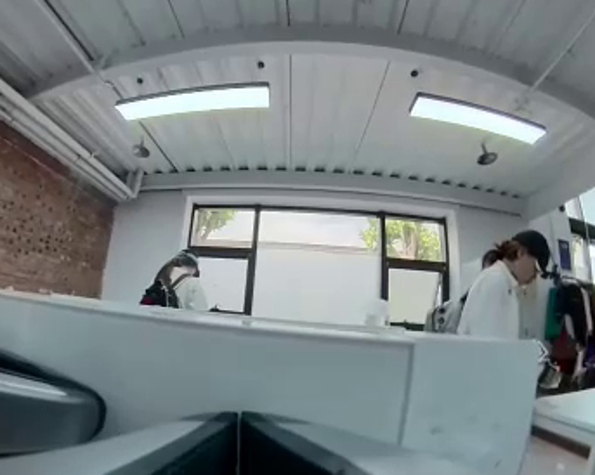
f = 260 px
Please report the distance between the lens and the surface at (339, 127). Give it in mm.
2581 millimetres.
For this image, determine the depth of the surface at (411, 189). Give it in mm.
3354 millimetres.
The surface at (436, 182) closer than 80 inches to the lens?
No.
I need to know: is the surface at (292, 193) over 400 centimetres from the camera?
No.
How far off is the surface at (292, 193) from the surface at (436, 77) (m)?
2.034 metres.
